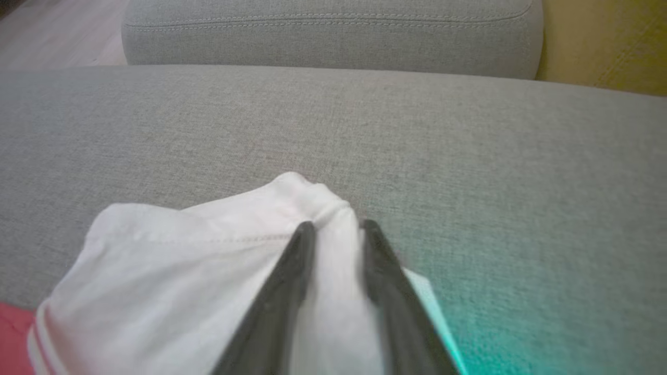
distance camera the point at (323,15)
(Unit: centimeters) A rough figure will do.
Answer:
Roughly 27 centimeters.
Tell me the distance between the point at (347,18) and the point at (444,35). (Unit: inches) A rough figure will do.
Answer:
Around 4 inches, point to point.
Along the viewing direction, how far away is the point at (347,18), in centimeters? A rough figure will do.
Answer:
About 27 centimeters.
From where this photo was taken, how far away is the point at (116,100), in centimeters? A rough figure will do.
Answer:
Roughly 18 centimeters from the viewpoint.
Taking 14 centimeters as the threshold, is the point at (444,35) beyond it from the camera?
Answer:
yes
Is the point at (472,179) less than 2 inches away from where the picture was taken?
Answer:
no
